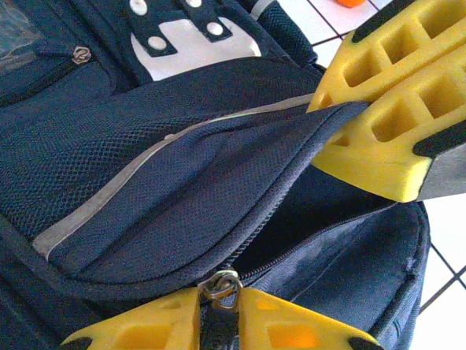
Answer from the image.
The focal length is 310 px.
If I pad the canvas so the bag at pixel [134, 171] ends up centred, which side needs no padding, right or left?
right
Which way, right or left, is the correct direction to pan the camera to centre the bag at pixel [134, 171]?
left
